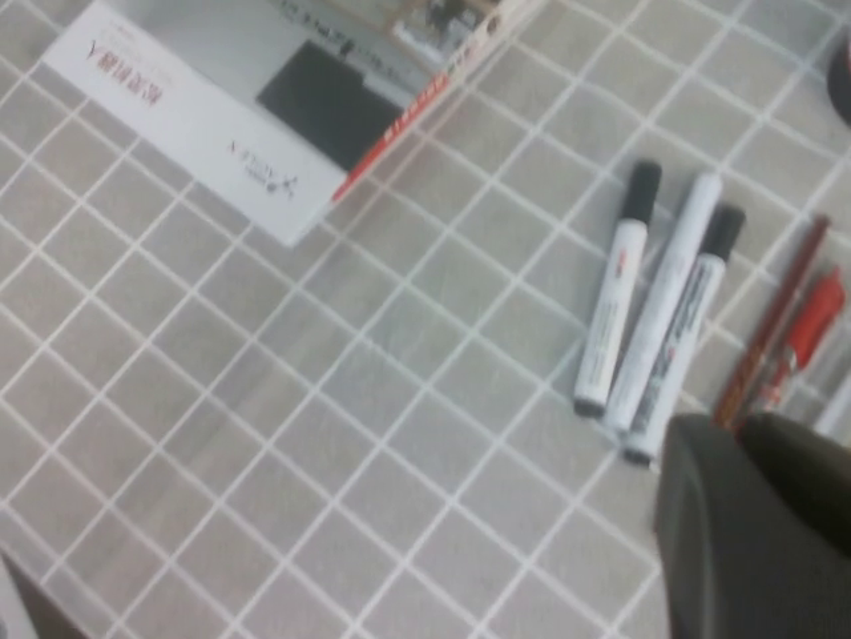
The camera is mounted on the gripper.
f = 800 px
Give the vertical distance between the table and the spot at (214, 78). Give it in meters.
Its height is 0.018 m.

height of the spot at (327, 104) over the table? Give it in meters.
It's 0.020 m up.

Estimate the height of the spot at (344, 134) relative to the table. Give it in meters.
It's 0.019 m up.

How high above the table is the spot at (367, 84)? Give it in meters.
It's 0.019 m up.

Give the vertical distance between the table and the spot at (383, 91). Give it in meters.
It's 0.019 m up.

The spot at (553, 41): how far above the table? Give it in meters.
It's 0.000 m up.

